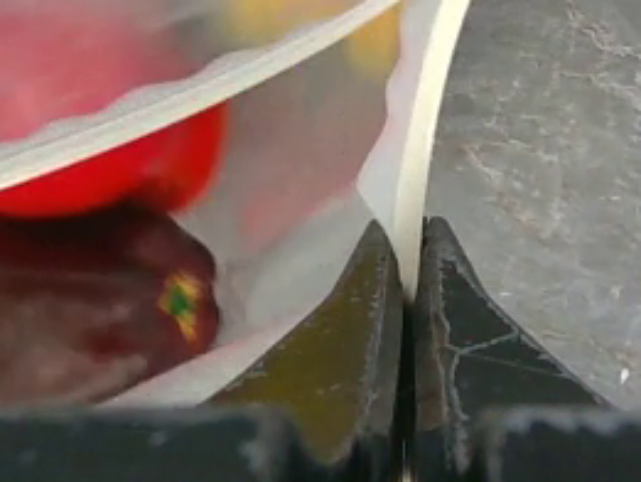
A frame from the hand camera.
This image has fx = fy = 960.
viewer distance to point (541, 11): 13 in
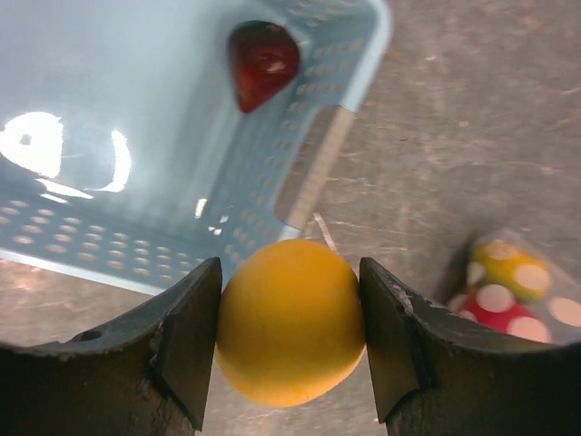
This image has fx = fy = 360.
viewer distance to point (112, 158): 10 in
